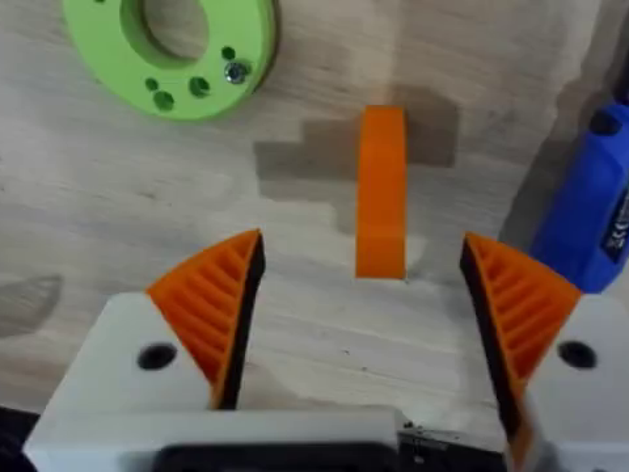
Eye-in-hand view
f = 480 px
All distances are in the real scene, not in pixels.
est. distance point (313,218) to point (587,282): 152 mm
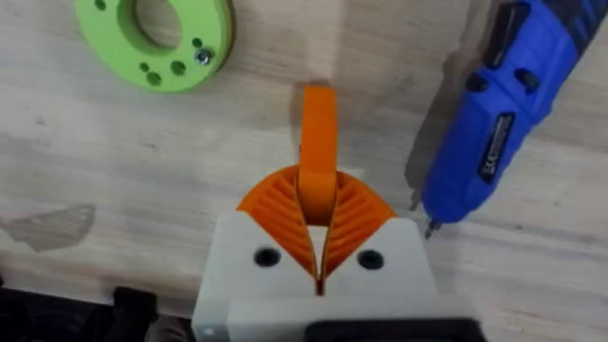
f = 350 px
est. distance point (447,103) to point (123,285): 380 mm
